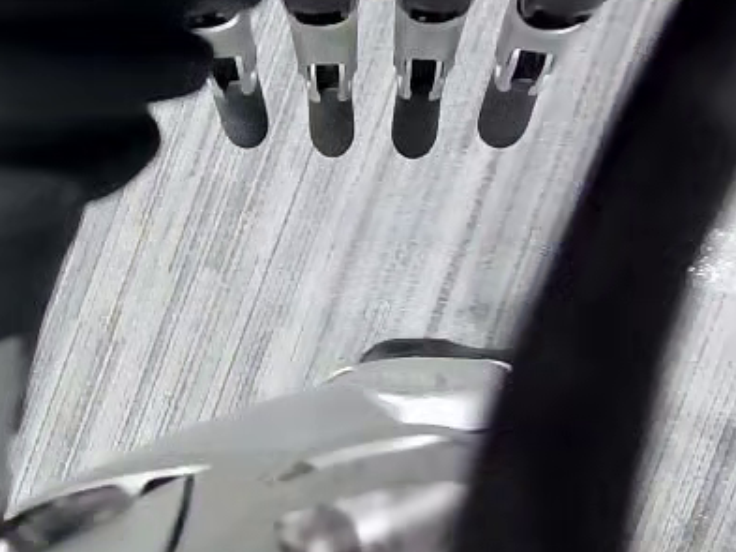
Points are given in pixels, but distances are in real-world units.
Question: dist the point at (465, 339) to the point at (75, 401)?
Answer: My estimate is 46.4 cm.

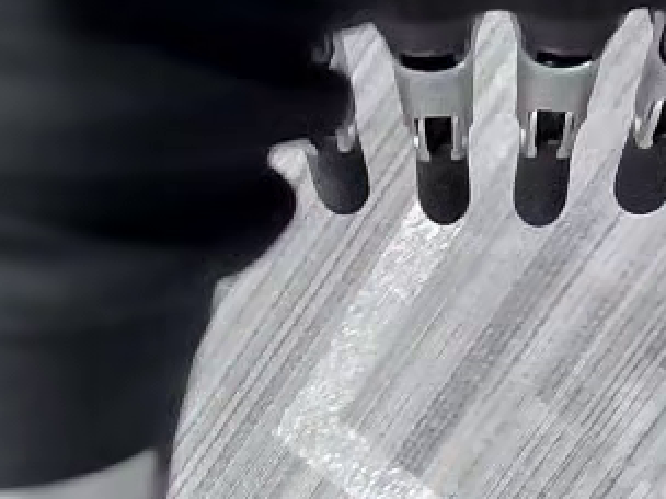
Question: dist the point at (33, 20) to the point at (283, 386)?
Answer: My estimate is 65.8 cm.

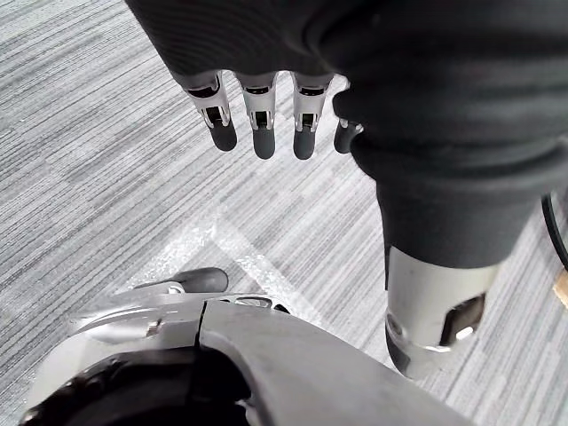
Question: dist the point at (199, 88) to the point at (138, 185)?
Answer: My estimate is 47.1 cm.

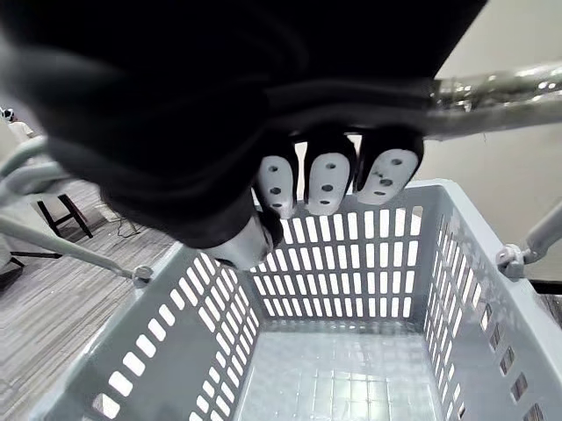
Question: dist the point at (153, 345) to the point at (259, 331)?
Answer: My estimate is 19.8 cm.

